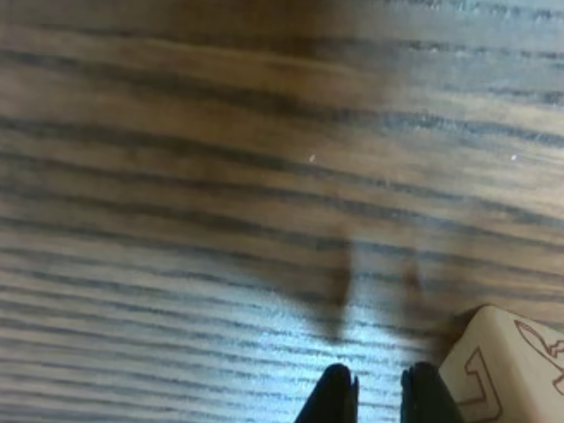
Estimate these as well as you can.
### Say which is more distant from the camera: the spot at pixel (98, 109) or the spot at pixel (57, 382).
the spot at pixel (57, 382)

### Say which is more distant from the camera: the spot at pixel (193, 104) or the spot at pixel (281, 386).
the spot at pixel (281, 386)

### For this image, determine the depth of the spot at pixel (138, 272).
~10.1 cm

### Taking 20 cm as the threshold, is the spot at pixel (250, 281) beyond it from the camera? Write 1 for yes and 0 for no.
0

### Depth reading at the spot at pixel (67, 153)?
~9.3 cm

